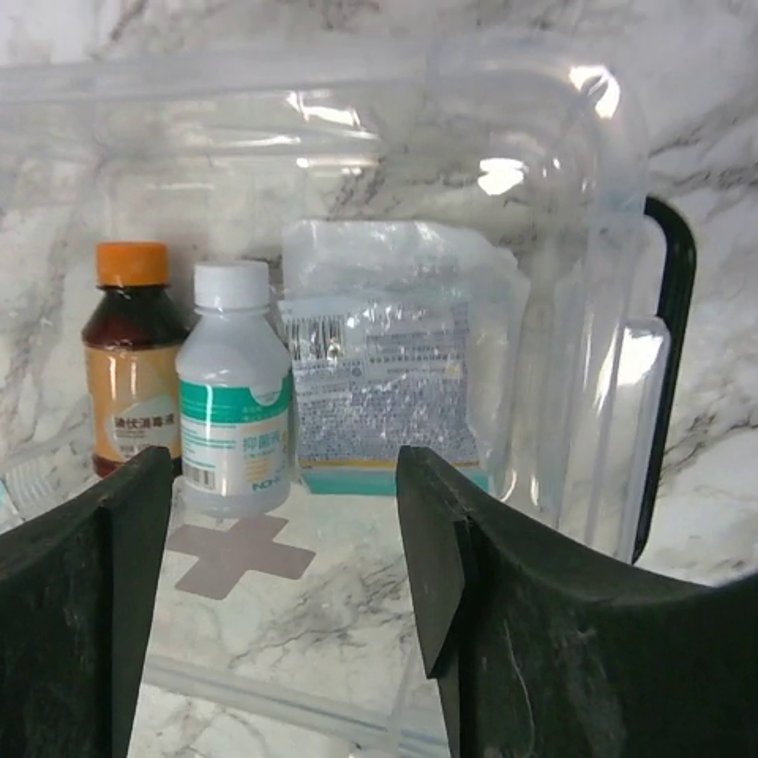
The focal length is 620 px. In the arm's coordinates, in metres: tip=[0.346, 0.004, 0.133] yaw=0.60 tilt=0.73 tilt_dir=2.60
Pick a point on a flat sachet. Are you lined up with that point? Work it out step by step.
Flat sachet: pixel (397, 363)
Where the gripper would land if lowered vertically: (378, 374)
Error right in the picture ≈ 0.006 m
Error up in the picture ≈ 0.004 m
Picture right, in the arm's axes = (cos(yaw), sin(yaw)) = (cos(0.60), sin(0.60)) = (0.825, 0.565)
Picture up, in the arm's axes = (-sin(yaw), cos(yaw)) = (-0.565, 0.825)
Move = error right × picture right + error up × picture up = 0.006 × (0.825, 0.565) + 0.004 × (-0.565, 0.825) = (0.003, 0.007) m
New position = tip + move = (0.346, 0.004) + (0.003, 0.007) = (0.349, 0.011) m
Length of the move = √(0.003² + 0.007²) = 0.008 m
Lined up (within 0.02 m)? 0.008 < 0.02, so yes
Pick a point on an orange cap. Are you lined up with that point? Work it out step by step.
Orange cap: pixel (133, 264)
Where the gripper would land if lowered vertically: (378, 374)
Error right in the picture ≈ -0.095 m
Error up in the picture ≈ 0.041 m
Picture right, in the arm's axes = (cos(yaw), sin(yaw)) = (cos(0.60), sin(0.60)) = (0.825, 0.565)
Picture up, in the arm's axes = (-sin(yaw), cos(yaw)) = (-0.565, 0.825)
Move = error right × picture right + error up × picture up = -0.095 × (0.825, 0.565) + 0.041 × (-0.565, 0.825) = (-0.102, -0.020) m
New position = tip + move = (0.346, 0.004) + (-0.102, -0.020) = (0.244, -0.016) m
Length of the move = √((-0.102)² + (-0.020)²) = 0.104 m
Lined up (within 0.02 m)? 0.104 ≥ 0.02, so no
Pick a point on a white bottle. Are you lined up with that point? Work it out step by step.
White bottle: pixel (234, 395)
Where the gripper would land if lowered vertically: (378, 374)
Error right in the picture ≈ -0.049 m
Error up in the picture ≈ -0.006 m
Picture right, in the arm's axes = (cos(yaw), sin(yaw)) = (cos(0.60), sin(0.60)) = (0.825, 0.565)
Picture up, in the arm's axes = (-sin(yaw), cos(yaw)) = (-0.565, 0.825)
Move = error right × picture right + error up × picture up = -0.049 × (0.825, 0.565) + (-0.006) × (-0.565, 0.825) = (-0.037, -0.033) m
New position = tip + move = (0.346, 0.004) + (-0.037, -0.033) = (0.309, -0.029) m
Length of the move = √((-0.037)² + (-0.033)²) = 0.050 m
Lined up (within 0.02 m)? 0.050 ≥ 0.02, so no
